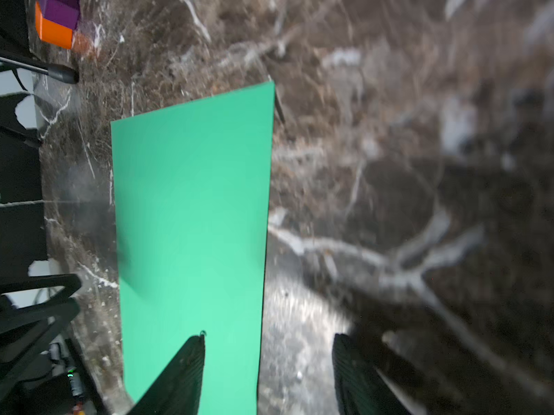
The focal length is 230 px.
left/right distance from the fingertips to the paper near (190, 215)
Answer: left: 5.2 centimetres
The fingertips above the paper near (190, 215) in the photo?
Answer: no
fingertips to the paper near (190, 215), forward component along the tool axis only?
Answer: approx. 8.3 centimetres
